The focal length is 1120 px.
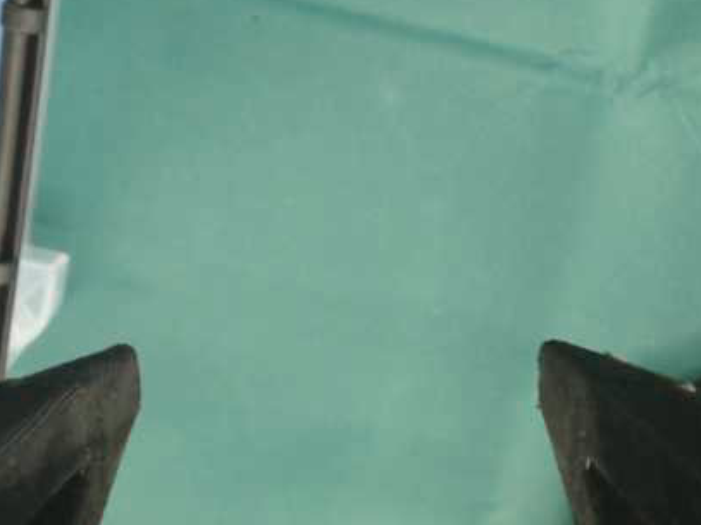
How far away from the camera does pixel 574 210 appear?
0.355m

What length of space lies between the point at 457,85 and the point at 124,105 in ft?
0.341

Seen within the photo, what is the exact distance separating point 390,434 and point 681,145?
135mm

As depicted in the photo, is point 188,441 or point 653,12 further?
point 188,441

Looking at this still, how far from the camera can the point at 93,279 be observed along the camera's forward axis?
374 mm

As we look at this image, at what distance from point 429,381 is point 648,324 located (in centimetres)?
7.4

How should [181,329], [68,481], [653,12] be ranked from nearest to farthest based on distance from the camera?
1. [68,481]
2. [653,12]
3. [181,329]

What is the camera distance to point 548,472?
383 millimetres

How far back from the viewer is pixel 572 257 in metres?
0.360

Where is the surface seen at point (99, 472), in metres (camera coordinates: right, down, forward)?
(-0.032, 0.027, 0.142)

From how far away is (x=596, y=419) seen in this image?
0.132 metres

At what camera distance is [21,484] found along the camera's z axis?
114mm

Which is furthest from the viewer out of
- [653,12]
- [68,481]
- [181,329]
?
[181,329]

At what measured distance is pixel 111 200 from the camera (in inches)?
14.37

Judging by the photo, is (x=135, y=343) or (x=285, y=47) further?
(x=135, y=343)

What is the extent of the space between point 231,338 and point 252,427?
0.034 meters

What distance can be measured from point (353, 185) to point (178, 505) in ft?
0.441

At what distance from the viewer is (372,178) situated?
0.357 m

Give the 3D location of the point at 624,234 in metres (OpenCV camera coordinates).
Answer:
(0.087, -0.009, 0.356)

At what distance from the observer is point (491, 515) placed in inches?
15.35

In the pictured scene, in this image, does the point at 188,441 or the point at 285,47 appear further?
the point at 188,441

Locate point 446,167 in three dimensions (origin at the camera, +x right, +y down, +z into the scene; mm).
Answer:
(30, -30, 354)

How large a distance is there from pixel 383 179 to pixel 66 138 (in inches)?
4.01
